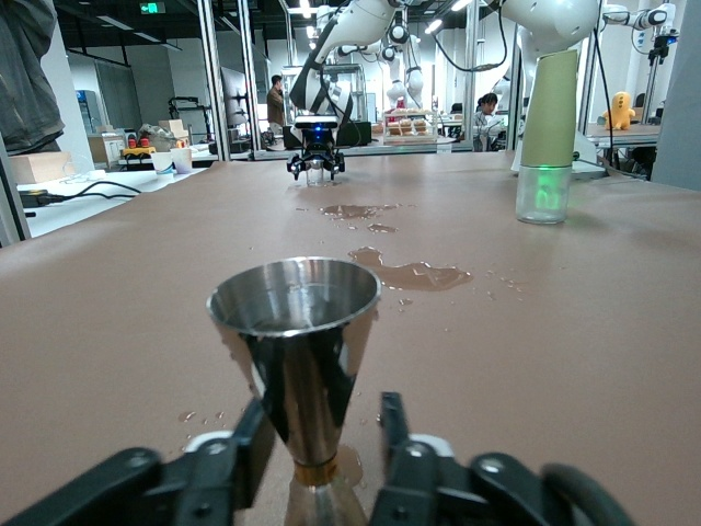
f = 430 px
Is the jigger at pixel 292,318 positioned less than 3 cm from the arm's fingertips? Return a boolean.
false
